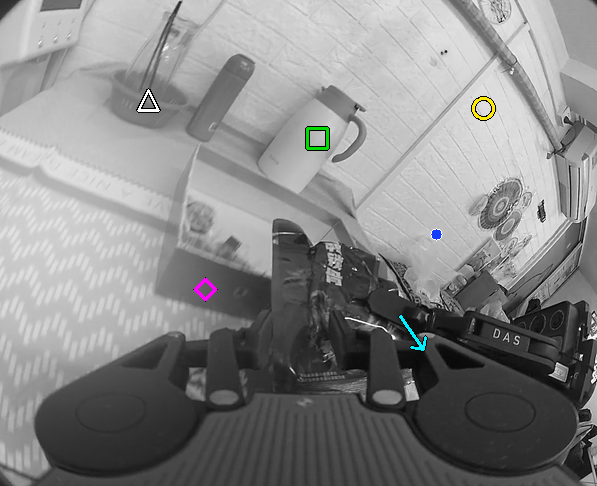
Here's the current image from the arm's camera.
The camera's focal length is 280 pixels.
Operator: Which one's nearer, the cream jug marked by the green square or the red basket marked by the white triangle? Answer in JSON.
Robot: {"answer": "red basket"}
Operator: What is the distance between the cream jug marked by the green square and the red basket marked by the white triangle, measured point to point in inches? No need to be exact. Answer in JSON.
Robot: {"answer_in": 14}
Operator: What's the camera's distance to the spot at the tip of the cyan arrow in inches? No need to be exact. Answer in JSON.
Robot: {"answer_in": 3}
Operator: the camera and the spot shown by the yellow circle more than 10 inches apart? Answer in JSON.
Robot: {"answer": true}
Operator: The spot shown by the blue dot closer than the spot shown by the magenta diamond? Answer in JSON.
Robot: {"answer": false}
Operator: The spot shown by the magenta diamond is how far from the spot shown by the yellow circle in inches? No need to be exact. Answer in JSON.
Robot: {"answer_in": 39}
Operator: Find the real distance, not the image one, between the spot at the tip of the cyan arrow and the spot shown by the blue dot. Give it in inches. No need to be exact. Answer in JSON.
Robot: {"answer_in": 46}
